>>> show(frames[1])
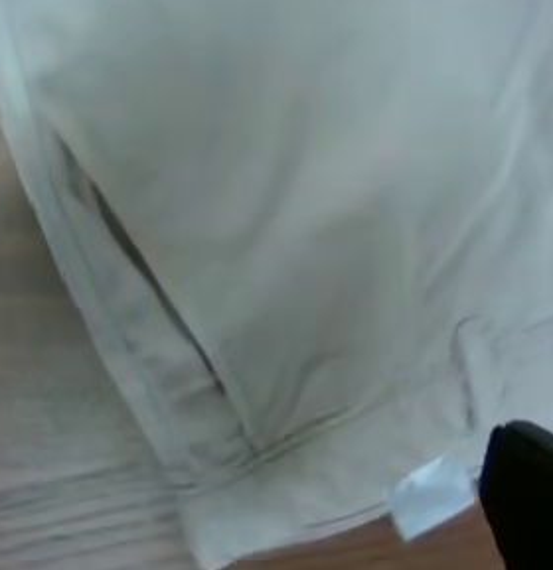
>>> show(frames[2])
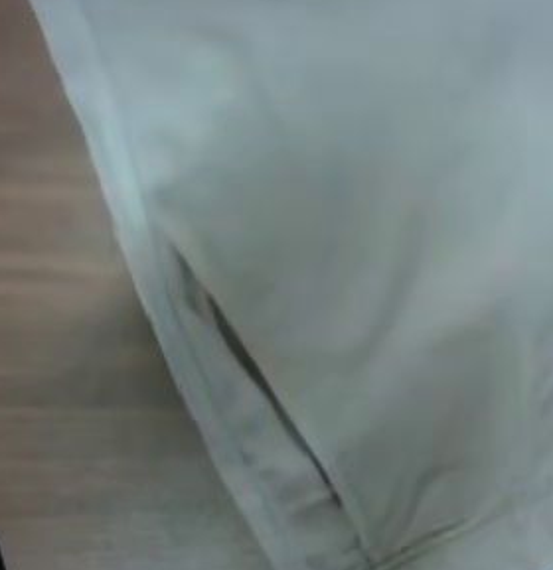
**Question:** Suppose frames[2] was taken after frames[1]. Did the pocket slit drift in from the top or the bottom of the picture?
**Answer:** the top

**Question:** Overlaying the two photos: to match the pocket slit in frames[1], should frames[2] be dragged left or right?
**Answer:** left

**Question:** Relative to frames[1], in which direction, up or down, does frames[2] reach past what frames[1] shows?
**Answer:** up

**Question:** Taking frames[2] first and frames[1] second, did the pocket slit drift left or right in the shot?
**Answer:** left

